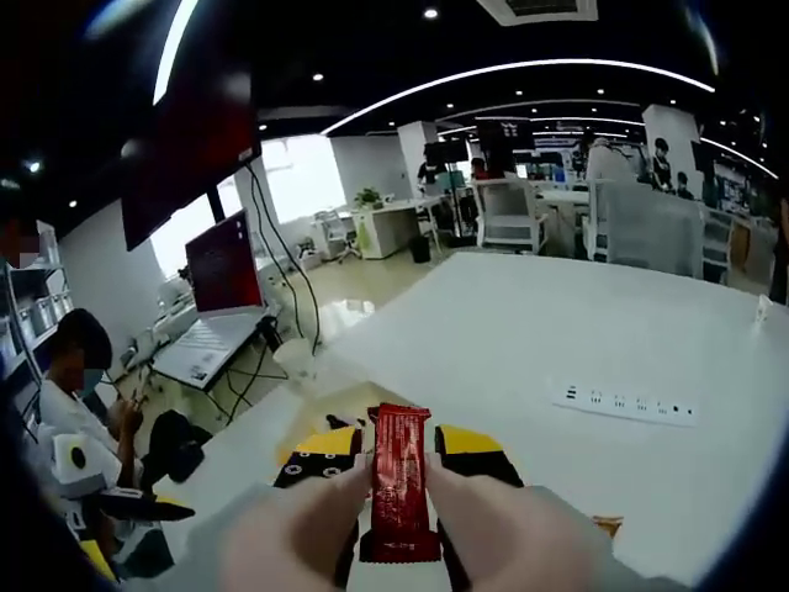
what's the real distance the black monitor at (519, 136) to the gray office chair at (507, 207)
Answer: 99.3 cm
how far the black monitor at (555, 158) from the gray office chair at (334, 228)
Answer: 512.0 cm
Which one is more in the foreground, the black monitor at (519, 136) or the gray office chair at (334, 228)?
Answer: the black monitor
